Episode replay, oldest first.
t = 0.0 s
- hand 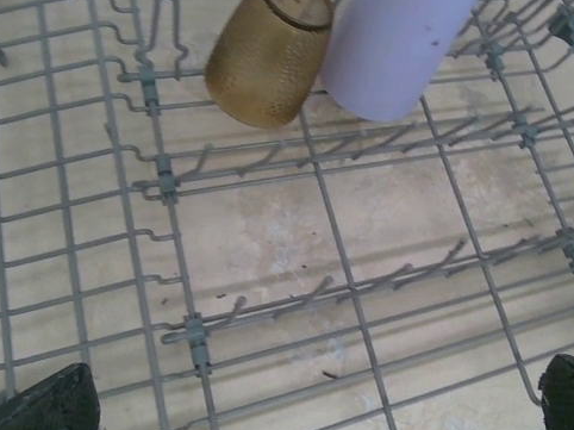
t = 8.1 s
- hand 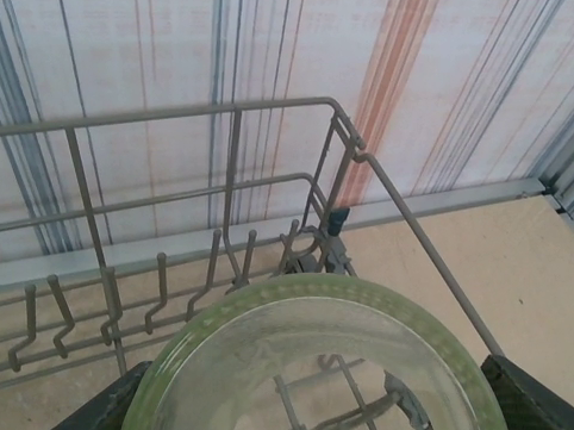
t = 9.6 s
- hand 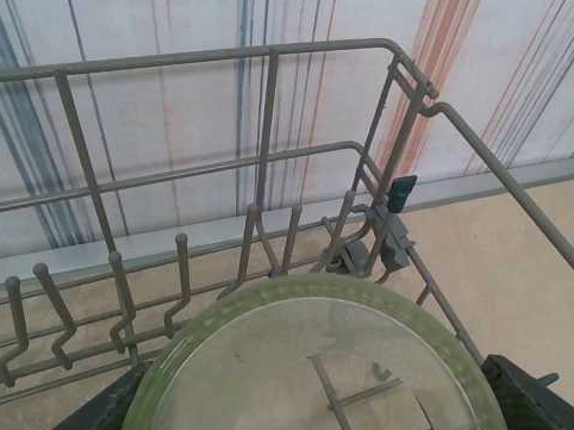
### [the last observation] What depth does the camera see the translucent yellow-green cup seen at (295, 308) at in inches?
It's 3.6 inches away.

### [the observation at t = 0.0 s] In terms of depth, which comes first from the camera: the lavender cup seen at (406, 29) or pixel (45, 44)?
The lavender cup seen at (406, 29) is closest.

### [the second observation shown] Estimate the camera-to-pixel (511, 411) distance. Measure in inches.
3.1 inches, roughly.

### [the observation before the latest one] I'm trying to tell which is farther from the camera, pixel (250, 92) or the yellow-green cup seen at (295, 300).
Pixel (250, 92), it's more distant.

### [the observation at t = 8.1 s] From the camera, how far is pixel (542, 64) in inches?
Pixel (542, 64) sits about 16.5 inches away.

